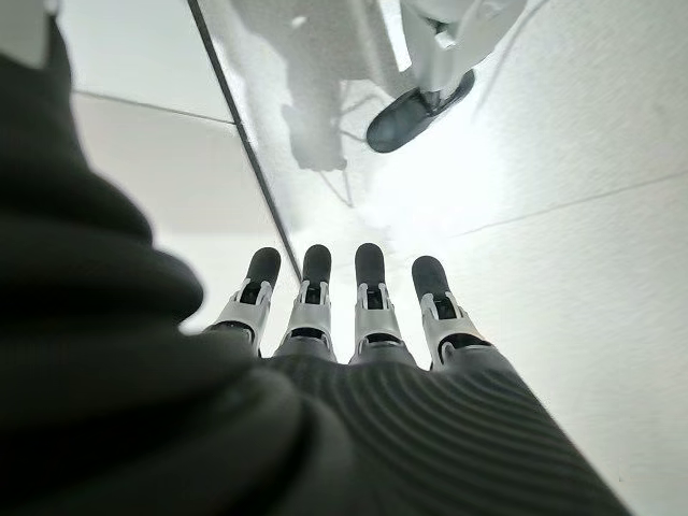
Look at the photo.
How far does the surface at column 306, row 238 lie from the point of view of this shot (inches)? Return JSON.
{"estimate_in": 23.9}
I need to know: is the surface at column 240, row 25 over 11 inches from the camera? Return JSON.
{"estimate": true}
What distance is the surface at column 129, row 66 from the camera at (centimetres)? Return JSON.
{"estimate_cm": 34.2}
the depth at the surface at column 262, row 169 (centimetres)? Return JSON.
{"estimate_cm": 57.8}
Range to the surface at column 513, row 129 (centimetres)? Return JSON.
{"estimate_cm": 47.0}
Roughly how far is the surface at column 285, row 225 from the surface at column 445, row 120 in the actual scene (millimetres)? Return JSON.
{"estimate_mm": 318}
